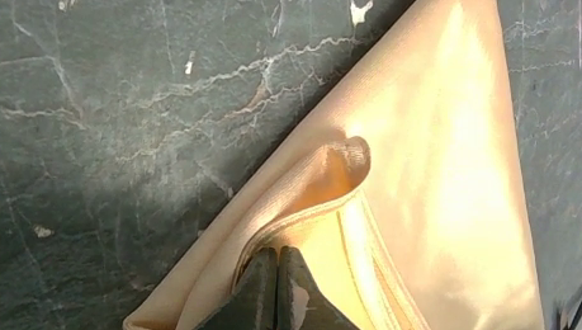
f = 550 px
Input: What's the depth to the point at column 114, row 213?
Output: About 4.5 in.
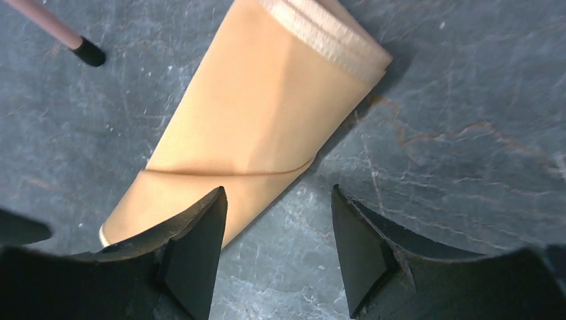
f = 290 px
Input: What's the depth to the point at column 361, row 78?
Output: About 5.4 in.
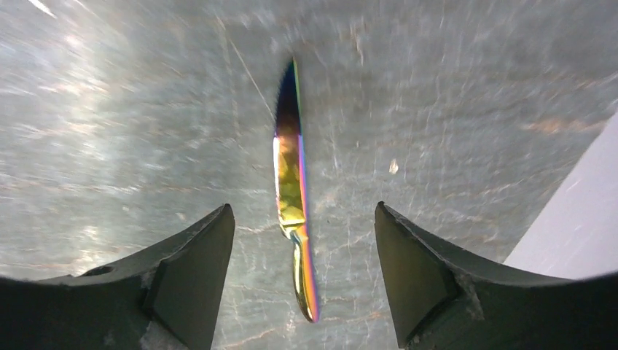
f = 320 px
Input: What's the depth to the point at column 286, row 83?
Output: About 6.8 in.
